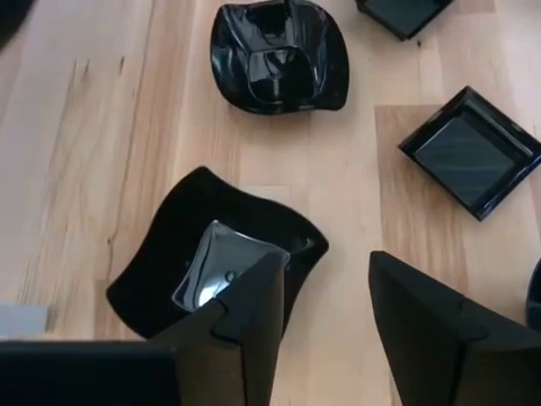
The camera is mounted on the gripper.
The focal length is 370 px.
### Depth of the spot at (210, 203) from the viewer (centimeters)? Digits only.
20.8

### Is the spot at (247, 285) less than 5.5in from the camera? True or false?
true

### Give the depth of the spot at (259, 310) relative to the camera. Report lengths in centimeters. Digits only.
7.0

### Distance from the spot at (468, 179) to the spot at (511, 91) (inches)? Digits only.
3.0

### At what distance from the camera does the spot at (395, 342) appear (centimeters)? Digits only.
8.4

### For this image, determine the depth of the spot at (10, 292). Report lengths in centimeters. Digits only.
23.0

